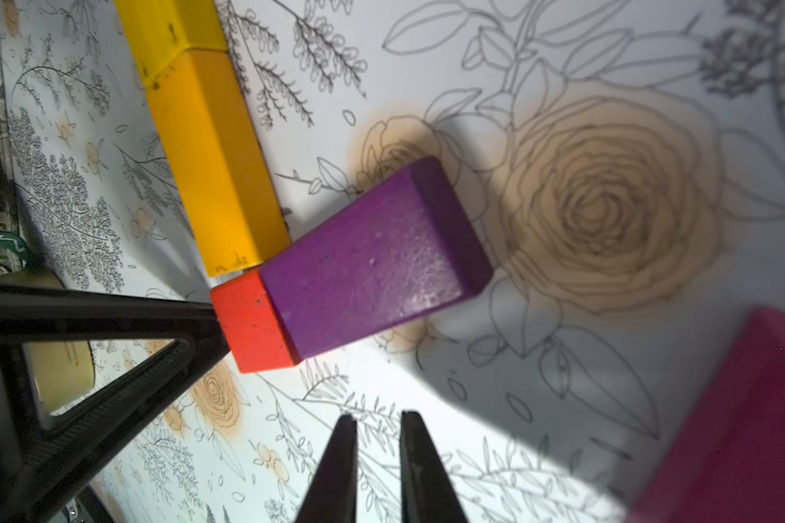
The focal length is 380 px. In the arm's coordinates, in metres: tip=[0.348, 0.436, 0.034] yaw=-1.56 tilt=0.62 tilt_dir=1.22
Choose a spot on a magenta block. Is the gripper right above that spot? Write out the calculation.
Magenta block: at (776, 434)
Going straight down, the gripper lands at: (408, 395)
Offset right in the image ≈ 0.070 m
Offset up in the image ≈ 0.024 m (measured in the arm's xy plane; from this camera angle, the point appears below the landing spot)
Image right, in the arm's axes = (cos(yaw), sin(yaw)) = (cos(-1.56), sin(-1.56)) = (0.011, -1.000)
Image up, in the arm's axes = (-sin(yaw), cos(yaw)) = (1.000, 0.011)
Move = offset right × image right + offset up × image up = 0.070 × (0.011, -1.000) + 0.024 × (1.000, 0.011) = (0.025, -0.070) m
Target = tip + move = (0.348, 0.436) + (0.025, -0.070) = (0.373, 0.366) m
Distance to move = √(0.025² + (-0.070)²) = 0.074 m
Lined up (within 0.02 m)? 0.074 ≥ 0.02, so no
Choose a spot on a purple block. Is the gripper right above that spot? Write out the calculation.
Purple block: at (372, 265)
Going straight down, the gripper lands at: (408, 395)
Offset right in the image ≈ -0.001 m
Offset up in the image ≈ 0.042 m
Image right, in the arm's axes = (cos(yaw), sin(yaw)) = (cos(-1.56), sin(-1.56)) = (0.011, -1.000)
Image up, in the arm's axes = (-sin(yaw), cos(yaw)) = (1.000, 0.011)
Move = offset right × image right + offset up × image up = -0.001 × (0.011, -1.000) + 0.042 × (1.000, 0.011) = (0.042, 0.001) m
Target = tip + move = (0.348, 0.436) + (0.042, 0.001) = (0.390, 0.437) m
Distance to move = √(0.042² + 0.001²) = 0.042 m
Lined up (within 0.02 m)? 0.042 ≥ 0.02, so no
